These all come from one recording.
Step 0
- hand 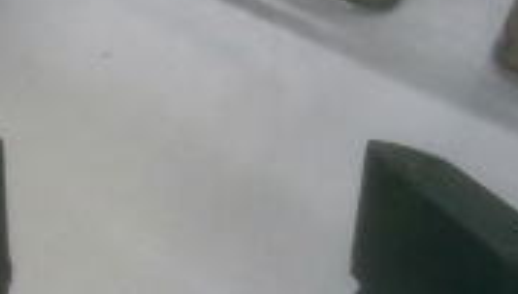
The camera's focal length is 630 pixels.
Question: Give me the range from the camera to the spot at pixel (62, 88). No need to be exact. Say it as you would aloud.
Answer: twenty-five centimetres

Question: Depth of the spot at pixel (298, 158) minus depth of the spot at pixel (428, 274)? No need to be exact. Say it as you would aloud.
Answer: fifteen centimetres

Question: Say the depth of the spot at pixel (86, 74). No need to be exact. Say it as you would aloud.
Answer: twenty-five centimetres

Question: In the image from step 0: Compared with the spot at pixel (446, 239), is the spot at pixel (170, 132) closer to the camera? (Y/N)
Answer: N

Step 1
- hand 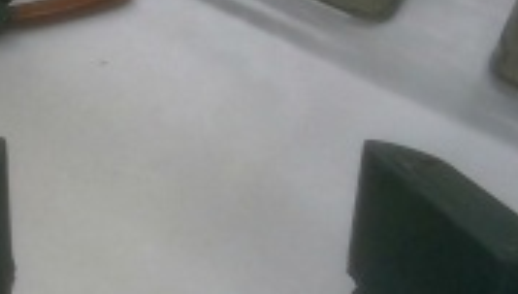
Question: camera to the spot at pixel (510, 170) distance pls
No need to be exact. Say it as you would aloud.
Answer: twenty-three centimetres

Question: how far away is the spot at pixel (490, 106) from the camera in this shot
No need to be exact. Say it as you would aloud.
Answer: twenty-four centimetres

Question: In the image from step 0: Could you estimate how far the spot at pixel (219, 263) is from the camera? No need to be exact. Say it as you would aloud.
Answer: twenty-one centimetres

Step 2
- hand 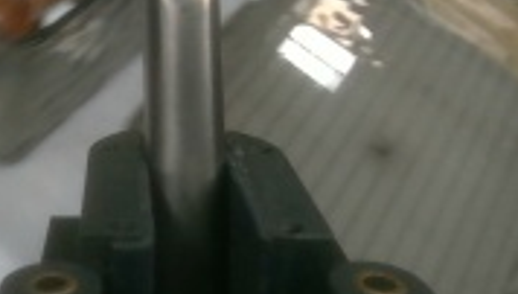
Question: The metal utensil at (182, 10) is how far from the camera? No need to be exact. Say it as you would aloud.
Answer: nine centimetres

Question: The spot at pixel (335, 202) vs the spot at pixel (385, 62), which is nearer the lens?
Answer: the spot at pixel (335, 202)

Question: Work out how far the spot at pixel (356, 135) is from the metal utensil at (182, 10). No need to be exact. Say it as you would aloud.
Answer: twenty-two centimetres

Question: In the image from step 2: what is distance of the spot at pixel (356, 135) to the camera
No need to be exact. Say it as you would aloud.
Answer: thirty-one centimetres

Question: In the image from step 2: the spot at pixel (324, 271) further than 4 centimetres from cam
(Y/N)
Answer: Y

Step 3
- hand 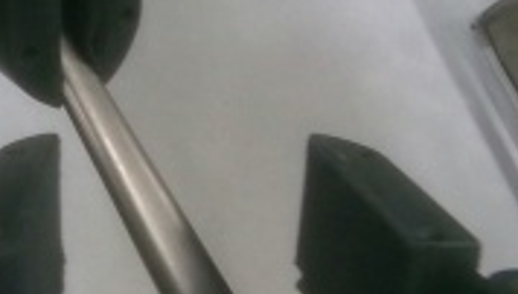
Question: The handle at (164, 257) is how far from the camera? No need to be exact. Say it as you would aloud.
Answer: eight centimetres

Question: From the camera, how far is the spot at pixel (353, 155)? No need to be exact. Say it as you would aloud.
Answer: nine centimetres

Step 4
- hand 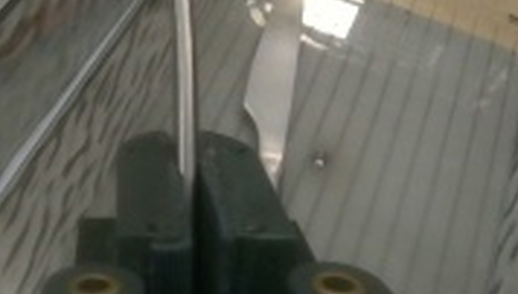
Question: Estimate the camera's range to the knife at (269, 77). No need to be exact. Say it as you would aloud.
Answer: twenty-nine centimetres

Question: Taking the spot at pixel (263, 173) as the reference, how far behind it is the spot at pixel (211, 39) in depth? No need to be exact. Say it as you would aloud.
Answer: twenty-one centimetres

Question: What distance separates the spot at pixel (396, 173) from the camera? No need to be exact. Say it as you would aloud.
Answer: twenty-eight centimetres

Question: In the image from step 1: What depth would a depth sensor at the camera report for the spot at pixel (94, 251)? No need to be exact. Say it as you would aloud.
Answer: twenty-two centimetres

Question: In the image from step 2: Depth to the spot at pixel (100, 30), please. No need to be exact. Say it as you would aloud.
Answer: twenty-two centimetres

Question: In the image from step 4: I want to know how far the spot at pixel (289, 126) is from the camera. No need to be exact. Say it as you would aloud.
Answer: twenty-eight centimetres

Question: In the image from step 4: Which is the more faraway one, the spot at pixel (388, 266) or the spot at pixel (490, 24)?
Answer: the spot at pixel (490, 24)

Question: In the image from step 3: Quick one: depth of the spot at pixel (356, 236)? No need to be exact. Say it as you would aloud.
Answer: eight centimetres

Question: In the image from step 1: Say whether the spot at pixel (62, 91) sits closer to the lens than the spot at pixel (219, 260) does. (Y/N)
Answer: N

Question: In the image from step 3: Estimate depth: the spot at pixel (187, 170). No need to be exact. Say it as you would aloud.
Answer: twenty centimetres

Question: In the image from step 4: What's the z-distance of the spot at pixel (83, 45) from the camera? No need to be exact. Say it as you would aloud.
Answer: twenty-seven centimetres

